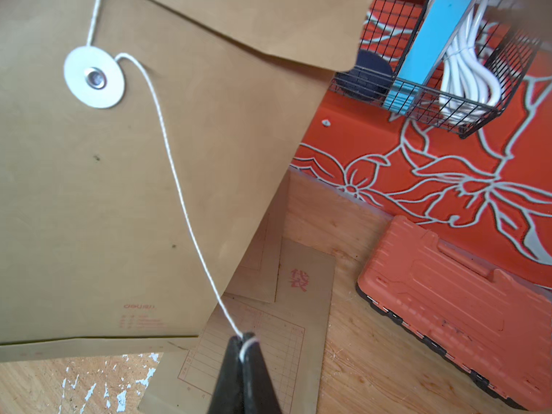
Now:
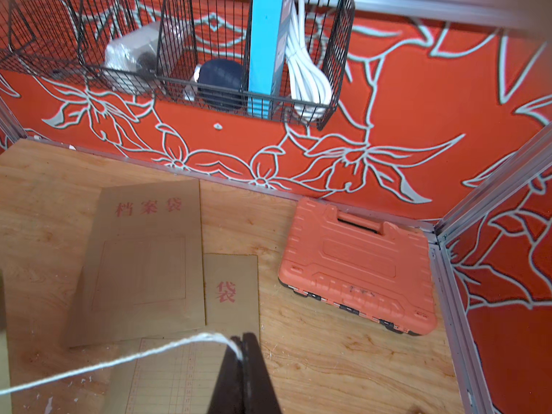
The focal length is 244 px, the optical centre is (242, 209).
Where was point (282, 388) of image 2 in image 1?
[341, 393]
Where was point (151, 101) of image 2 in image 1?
hidden
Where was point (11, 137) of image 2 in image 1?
hidden
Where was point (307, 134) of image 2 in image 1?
[423, 150]
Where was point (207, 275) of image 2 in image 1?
[283, 258]
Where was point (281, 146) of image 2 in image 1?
[387, 157]
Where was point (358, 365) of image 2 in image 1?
[432, 408]
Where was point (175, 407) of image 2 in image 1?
hidden
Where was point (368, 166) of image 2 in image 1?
[488, 202]
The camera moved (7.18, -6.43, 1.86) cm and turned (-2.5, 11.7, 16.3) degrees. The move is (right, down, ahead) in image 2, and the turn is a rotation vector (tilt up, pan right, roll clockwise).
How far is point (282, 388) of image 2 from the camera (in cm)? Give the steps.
Same point in image 1: (341, 393)
Lens distortion: small, but non-square pixels can throw off triangulation
Depth by eye ≈ 38.7 cm
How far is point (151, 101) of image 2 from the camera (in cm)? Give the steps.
Same point in image 1: hidden, so can't triangulate
Depth by eye ≈ 55.3 cm
